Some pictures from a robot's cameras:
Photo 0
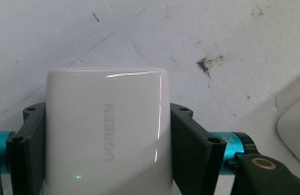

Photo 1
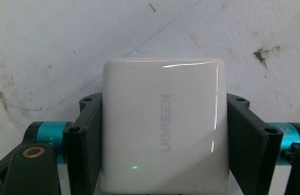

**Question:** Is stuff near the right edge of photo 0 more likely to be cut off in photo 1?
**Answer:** Yes.

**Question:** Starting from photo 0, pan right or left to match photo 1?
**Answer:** Left.

